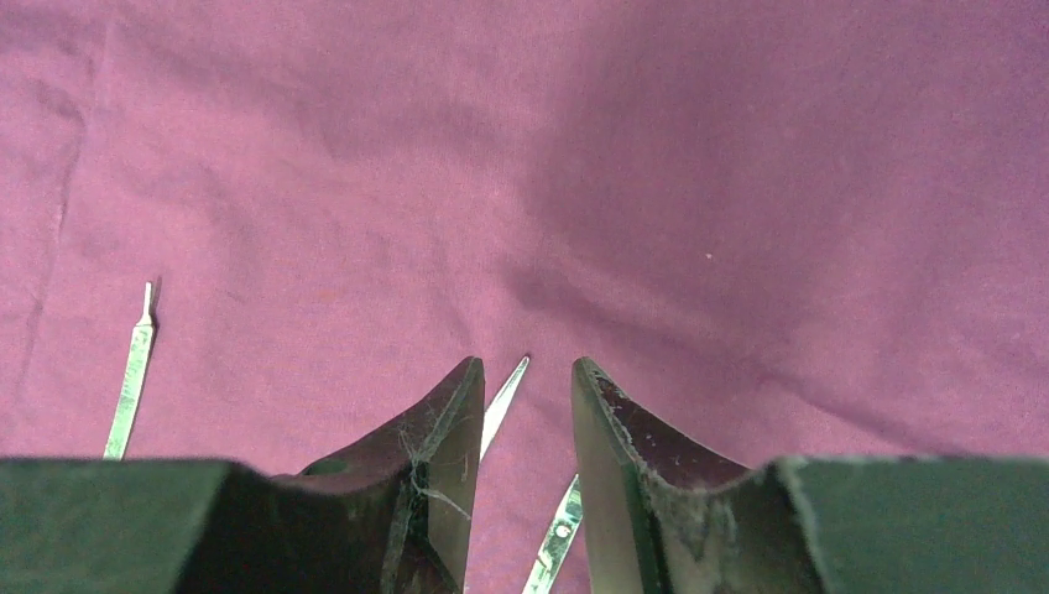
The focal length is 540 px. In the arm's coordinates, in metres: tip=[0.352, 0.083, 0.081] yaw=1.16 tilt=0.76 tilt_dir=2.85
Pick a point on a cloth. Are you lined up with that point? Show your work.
Cloth: at (708, 192)
Where the gripper would land, going straight down: (549, 325)
Offset right in the image ≈ 0.062 m
Offset up in the image ≈ 0.053 m
Image right, in the arm's axes = (cos(yaw), sin(yaw)) = (cos(1.16), sin(1.16)) = (0.399, 0.917)
Image up, in the arm's axes = (-sin(yaw), cos(yaw)) = (-0.917, 0.399)
Move = offset right × image right + offset up × image up = 0.062 × (0.399, 0.917) + 0.053 × (-0.917, 0.399) = (-0.024, 0.078) m
New position = tip + move = (0.352, 0.083) + (-0.024, 0.078) = (0.328, 0.161) m
Length of the move = √((-0.024)² + 0.078²) = 0.082 m
Lined up (within 0.02 m)? 0.082 ≥ 0.02, so no
